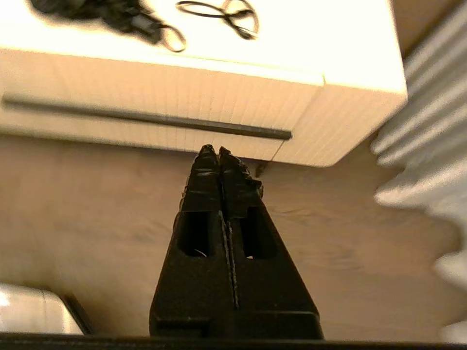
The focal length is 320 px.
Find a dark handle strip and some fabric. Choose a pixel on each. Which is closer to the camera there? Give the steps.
Dark handle strip: pixel (12, 101), depth ≈ 62.4 cm
Fabric: pixel (436, 140), depth ≈ 74.2 cm
Compare the depths: 62.4 < 74.2
Closer: dark handle strip
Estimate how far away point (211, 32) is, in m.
0.518
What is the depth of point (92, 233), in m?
0.818
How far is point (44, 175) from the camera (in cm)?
88.5
